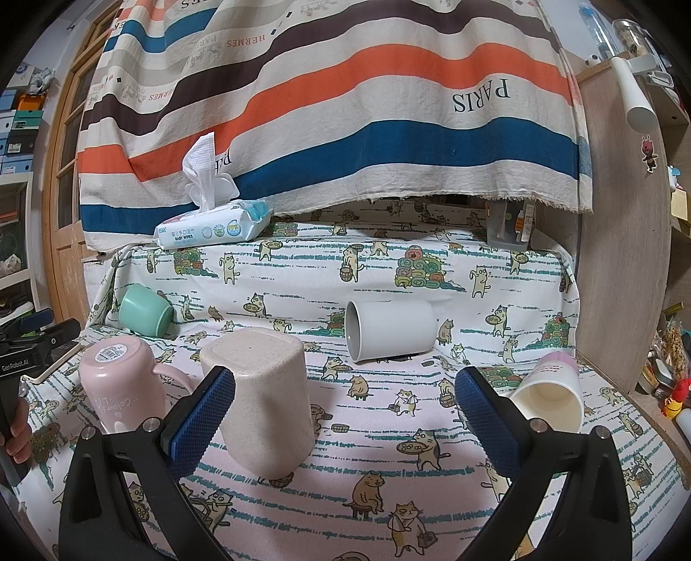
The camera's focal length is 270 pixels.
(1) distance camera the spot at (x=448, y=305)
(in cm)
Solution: 38.8
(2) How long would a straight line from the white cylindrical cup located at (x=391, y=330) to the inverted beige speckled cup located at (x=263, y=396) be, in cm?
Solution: 20.7
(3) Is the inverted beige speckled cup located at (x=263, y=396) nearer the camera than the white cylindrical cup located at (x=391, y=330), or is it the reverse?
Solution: inverted beige speckled cup
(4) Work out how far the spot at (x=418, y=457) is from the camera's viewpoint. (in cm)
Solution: 18.7
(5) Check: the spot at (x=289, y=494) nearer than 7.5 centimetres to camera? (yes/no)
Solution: no
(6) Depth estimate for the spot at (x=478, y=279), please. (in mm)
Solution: 372
